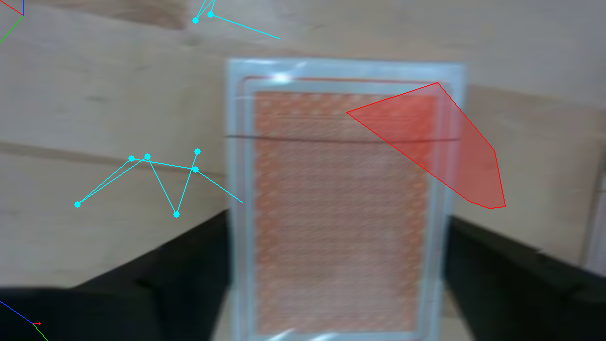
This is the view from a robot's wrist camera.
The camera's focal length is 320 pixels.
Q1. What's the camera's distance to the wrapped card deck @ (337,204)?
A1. 0.093 m

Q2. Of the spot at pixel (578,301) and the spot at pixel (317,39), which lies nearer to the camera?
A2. the spot at pixel (578,301)

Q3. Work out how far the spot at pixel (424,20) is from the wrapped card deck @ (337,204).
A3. 0.065 m

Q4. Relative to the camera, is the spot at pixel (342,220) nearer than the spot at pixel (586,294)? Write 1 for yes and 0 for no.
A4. 0

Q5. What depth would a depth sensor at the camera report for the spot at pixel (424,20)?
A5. 0.102 m

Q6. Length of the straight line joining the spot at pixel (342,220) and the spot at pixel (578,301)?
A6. 0.054 m

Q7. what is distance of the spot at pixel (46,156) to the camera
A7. 0.105 m

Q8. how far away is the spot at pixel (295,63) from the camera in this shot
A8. 0.087 m

